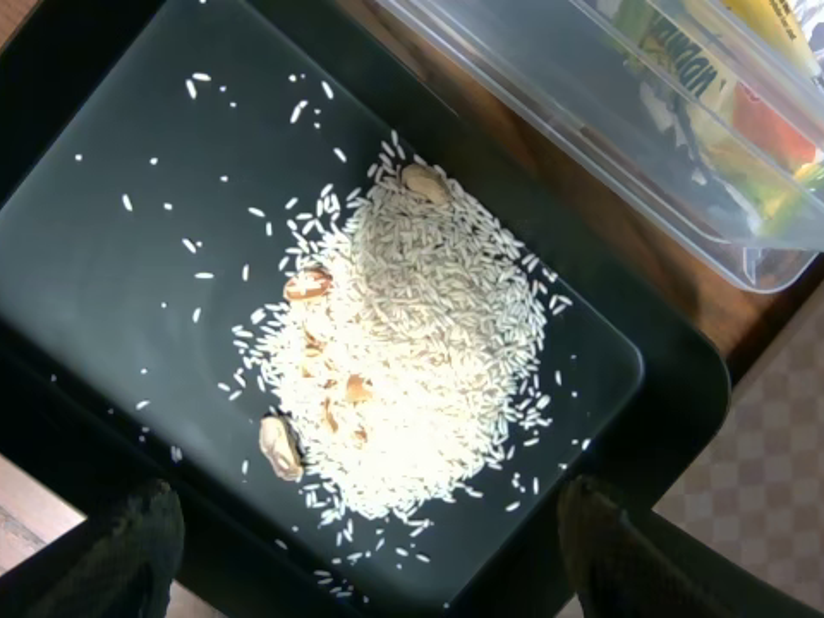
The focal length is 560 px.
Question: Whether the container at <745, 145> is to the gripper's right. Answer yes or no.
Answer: Yes

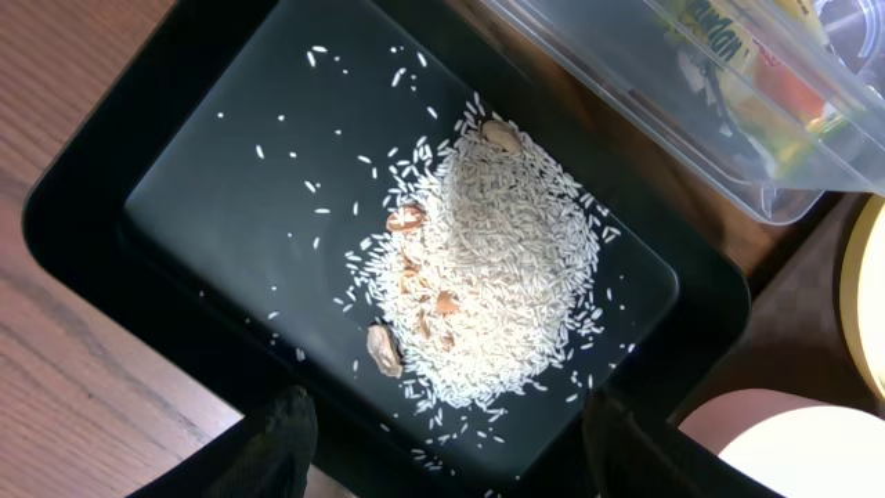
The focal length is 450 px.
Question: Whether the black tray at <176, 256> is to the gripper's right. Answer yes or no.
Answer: No

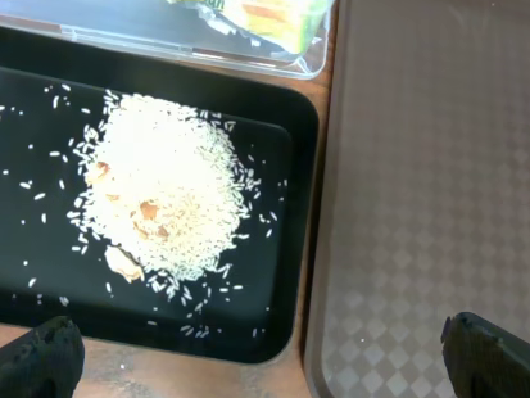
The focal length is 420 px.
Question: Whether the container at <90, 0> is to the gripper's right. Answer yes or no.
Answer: No

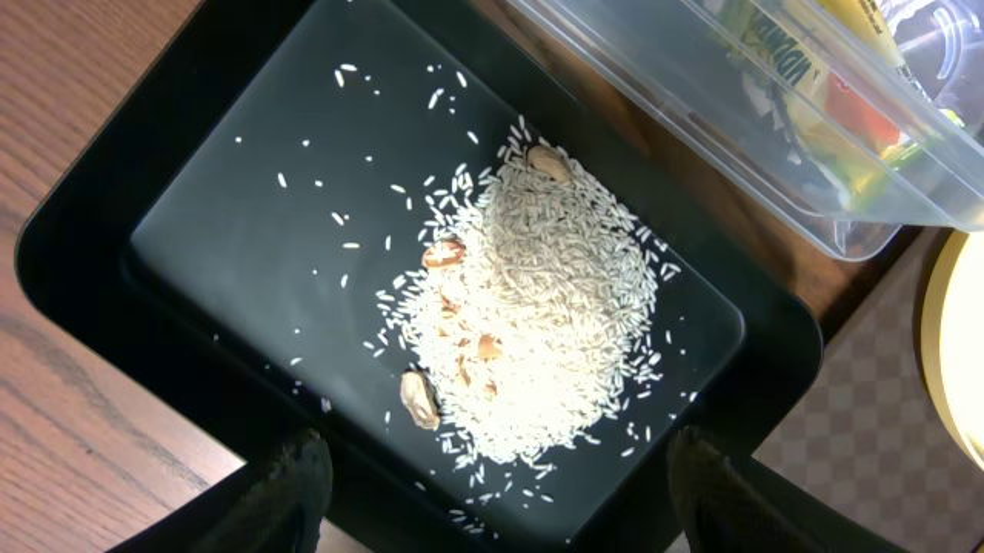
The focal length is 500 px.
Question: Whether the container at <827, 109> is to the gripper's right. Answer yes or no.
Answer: Yes

